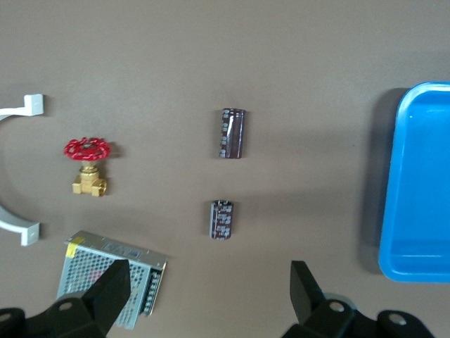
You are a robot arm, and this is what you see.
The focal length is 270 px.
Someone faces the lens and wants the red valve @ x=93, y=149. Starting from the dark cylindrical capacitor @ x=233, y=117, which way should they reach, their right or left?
Right.
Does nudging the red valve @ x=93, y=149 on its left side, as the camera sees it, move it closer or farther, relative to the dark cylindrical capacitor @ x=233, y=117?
Closer.
